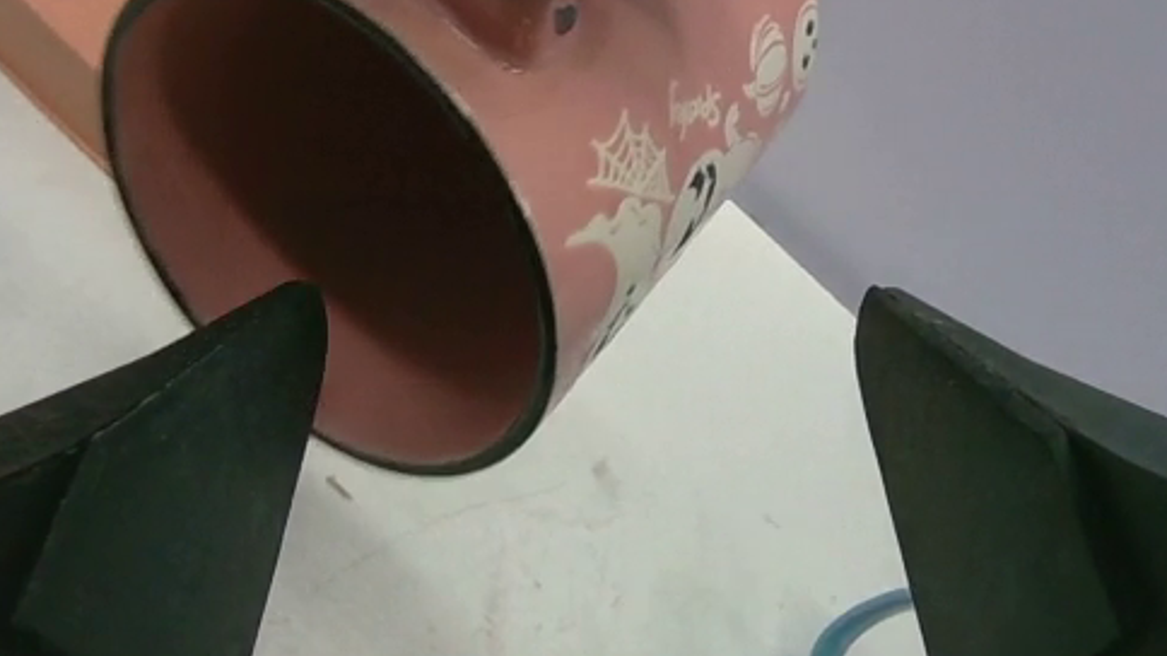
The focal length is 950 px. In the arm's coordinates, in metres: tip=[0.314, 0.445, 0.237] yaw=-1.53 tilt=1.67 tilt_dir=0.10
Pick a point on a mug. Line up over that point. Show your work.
Mug: at (447, 167)
Going straight down, the gripper lands at: (591, 306)
Error right in the picture ~ -0.016 m
Error up in the picture ~ 0.052 m
Picture right, in the arm's axes = (cos(yaw), sin(yaw)) = (cos(-1.53), sin(-1.53)) = (0.041, -0.999)
Picture up, in the arm's axes = (-sin(yaw), cos(yaw)) = (0.999, 0.041)
Move = error right * picture right + error up * picture up = -0.016 * (0.041, -0.999) + 0.052 * (0.999, 0.041) = (0.051, 0.018) m
New position = tip + move = (0.314, 0.445) + (0.051, 0.018) = (0.365, 0.463) m
Distance to move = sqrt(0.051**2 + 0.018**2) = 0.054 m
Lined up before the move (within 0.02 m)? 0.054 >= 0.02, so no
